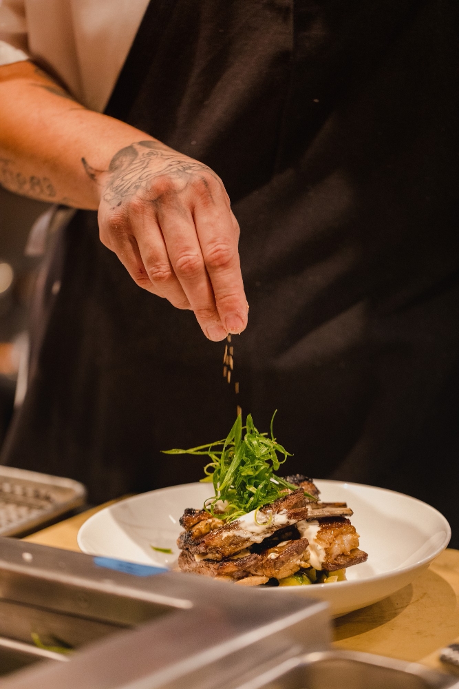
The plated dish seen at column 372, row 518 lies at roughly 78.3 cm from the camera.
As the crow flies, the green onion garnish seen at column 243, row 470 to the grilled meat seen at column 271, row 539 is 6.4 cm.
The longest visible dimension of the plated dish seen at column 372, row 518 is 27.0 cm.
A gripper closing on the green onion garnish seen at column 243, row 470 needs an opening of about 8.8 cm.
